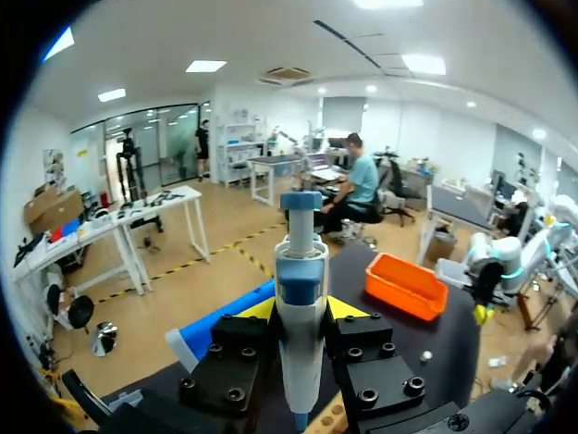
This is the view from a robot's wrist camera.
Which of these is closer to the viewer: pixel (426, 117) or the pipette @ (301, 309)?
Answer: pipette @ (301, 309)
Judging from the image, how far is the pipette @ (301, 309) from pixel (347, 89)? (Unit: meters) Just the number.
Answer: 5.40
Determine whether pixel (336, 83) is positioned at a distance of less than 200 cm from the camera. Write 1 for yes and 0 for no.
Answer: 0
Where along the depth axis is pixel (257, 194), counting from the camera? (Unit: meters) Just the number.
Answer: 3.85
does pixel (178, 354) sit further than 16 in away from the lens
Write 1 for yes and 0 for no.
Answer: 0
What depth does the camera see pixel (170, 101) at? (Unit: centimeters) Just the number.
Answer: 389
